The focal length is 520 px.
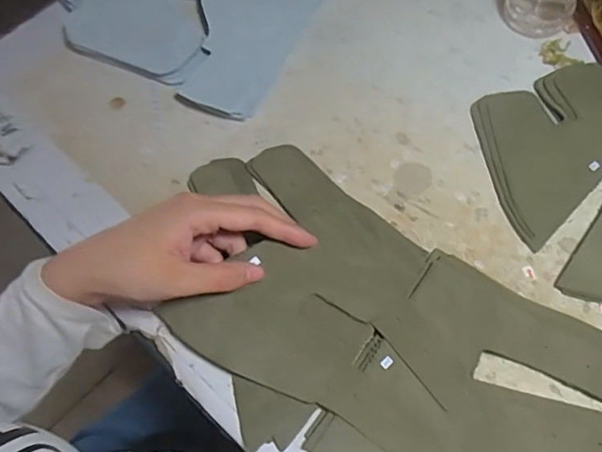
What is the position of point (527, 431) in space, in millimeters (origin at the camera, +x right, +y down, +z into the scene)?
(141, 128, 304)

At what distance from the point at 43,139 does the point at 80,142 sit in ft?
0.096

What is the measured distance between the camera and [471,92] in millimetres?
433

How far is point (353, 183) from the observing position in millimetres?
410

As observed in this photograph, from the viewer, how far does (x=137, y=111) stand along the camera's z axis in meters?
0.473

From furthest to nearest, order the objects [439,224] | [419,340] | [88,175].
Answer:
[88,175]
[439,224]
[419,340]

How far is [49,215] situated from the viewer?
44.0 cm

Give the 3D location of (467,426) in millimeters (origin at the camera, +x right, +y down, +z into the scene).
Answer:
(105, 126, 310)

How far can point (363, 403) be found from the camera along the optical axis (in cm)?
32.2

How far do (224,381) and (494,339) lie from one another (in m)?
0.182

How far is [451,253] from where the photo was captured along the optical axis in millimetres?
372

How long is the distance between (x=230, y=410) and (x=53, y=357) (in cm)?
12.1

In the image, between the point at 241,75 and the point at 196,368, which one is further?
the point at 241,75

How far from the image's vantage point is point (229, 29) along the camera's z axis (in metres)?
0.480

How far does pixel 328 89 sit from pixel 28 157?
258 mm

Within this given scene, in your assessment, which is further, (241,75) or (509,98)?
(241,75)

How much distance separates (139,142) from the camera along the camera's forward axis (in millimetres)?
456

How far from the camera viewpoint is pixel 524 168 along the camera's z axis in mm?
382

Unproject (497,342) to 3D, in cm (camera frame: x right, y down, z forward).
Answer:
(13.1, 7.7, 33.0)

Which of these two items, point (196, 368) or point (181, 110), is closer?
point (196, 368)

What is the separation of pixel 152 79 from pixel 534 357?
0.383 meters

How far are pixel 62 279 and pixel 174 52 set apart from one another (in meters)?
0.238

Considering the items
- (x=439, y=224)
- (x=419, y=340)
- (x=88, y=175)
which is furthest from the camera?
(x=88, y=175)
